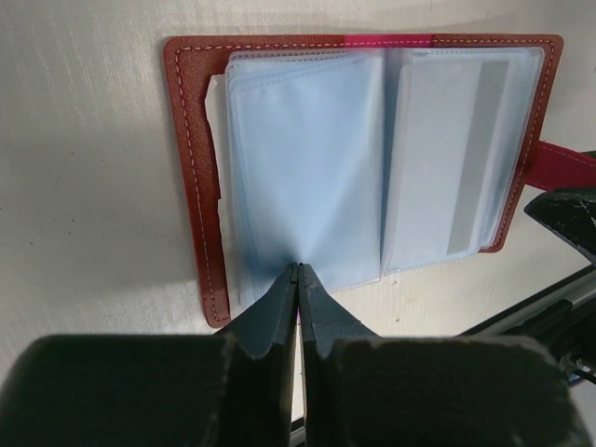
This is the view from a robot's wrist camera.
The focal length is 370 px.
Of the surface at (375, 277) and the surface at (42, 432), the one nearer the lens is the surface at (42, 432).
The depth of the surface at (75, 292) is 11.5 centimeters.
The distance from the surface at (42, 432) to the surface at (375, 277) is 15.0 centimeters.
